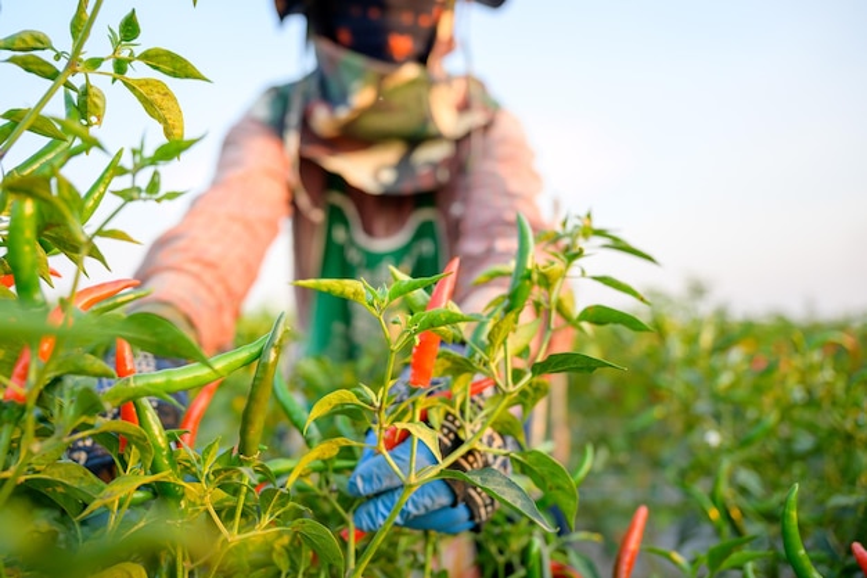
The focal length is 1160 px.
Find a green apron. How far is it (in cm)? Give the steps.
Location: (369, 265)
Edge pixels: (322, 354), (416, 194)
Apparent size = √((416 − 322)² + (354 − 194)²) = 186 px
True size ≈ 30.5 cm
Distance from the camera = focal length × true size ÷ apparent size = 1160 × 30.5 ÷ 186 = 190.2 cm
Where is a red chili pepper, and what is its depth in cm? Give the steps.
Location: (431, 337)
Edge pixels: (416, 386), (453, 258)
Apparent size = √((453 − 416)² + (386 − 258)²) = 133 px
True size ≈ 8.3 cm
Distance from the camera = focal length × true size ÷ apparent size = 1160 × 8.3 ÷ 133 = 72.4 cm
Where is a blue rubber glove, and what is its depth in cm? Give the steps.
Location: (389, 488)
Edge pixels: (355, 470), (475, 524)
Apparent size = √((475 − 355)² + (524 − 470)²) = 132 px
True size ≈ 9.4 cm
Distance from the camera = focal length × true size ÷ apparent size = 1160 × 9.4 ÷ 132 = 82.6 cm
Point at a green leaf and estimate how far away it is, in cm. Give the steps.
Location: (502, 492)
Edge pixels: (443, 470), (556, 528)
Apparent size = √((556 − 443)² + (528 − 470)²) = 127 px
True size ≈ 7.3 cm
Distance from the camera = focal length × true size ÷ apparent size = 1160 × 7.3 ÷ 127 = 66.7 cm
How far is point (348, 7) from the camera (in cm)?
180.0
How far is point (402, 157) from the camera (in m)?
1.78
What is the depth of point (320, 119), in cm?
169.3
